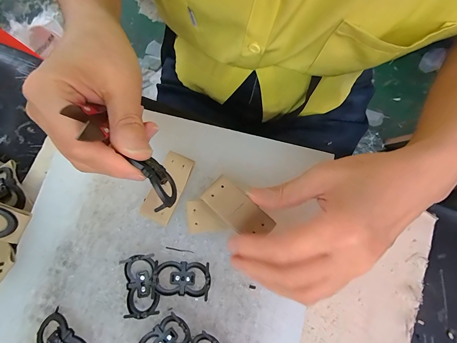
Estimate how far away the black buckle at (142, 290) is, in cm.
21.0
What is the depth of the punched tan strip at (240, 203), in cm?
20.8
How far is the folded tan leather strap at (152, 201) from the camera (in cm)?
22.8
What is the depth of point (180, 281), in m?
0.204
